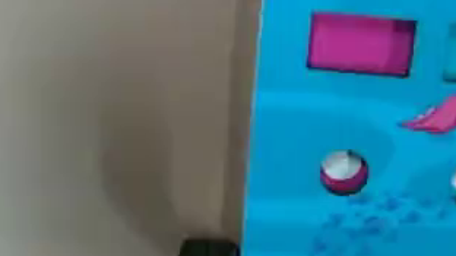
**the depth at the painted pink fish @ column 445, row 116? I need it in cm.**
13.6 centimeters.

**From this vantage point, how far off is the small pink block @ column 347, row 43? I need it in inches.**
5.3 inches.

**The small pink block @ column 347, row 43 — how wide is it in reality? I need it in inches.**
0.5 inches.

